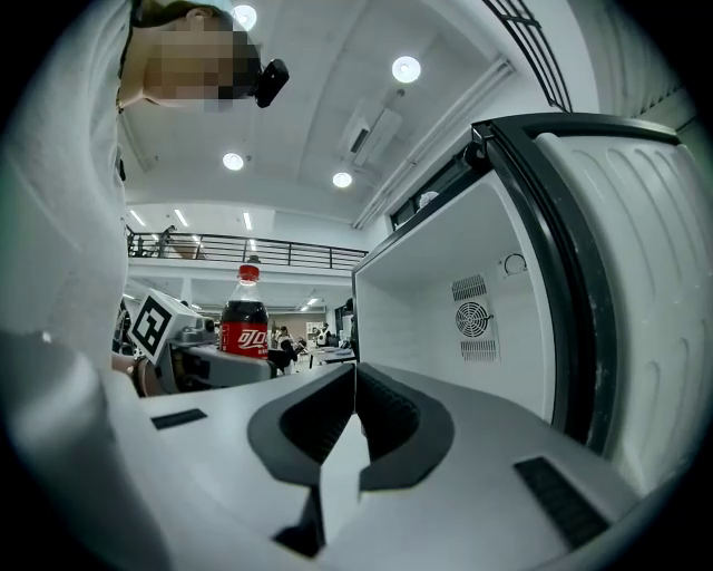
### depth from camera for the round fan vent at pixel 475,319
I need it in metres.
0.34

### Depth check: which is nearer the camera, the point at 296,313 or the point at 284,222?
point at 284,222

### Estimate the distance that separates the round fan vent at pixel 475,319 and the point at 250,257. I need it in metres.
4.52

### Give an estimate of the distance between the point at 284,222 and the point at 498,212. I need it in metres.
4.96

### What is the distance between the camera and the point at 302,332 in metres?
5.31

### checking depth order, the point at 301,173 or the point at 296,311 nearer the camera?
point at 301,173

